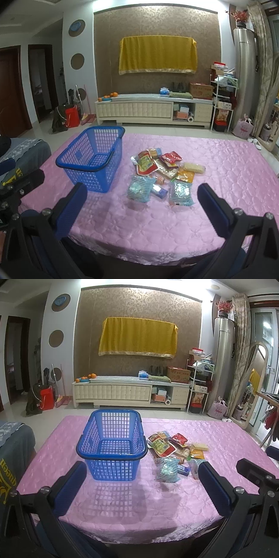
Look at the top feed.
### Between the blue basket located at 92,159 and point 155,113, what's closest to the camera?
the blue basket located at 92,159

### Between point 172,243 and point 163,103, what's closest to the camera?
point 172,243

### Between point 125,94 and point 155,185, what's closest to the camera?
point 155,185

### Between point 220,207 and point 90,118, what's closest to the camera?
point 220,207

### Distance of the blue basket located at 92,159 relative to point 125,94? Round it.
~156 cm

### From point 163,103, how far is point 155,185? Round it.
~145 cm

